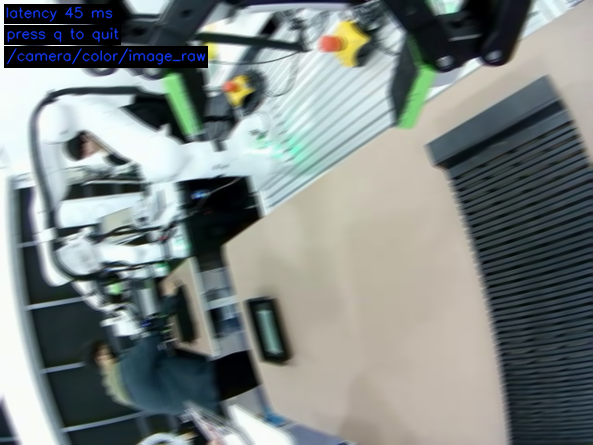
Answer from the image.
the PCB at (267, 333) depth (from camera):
89 cm
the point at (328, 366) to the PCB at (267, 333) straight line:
25 cm
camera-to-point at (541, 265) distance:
30 cm
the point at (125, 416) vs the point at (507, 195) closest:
The point at (507, 195)
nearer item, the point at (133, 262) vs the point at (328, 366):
The point at (328, 366)
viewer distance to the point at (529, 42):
28 cm
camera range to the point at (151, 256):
187 cm
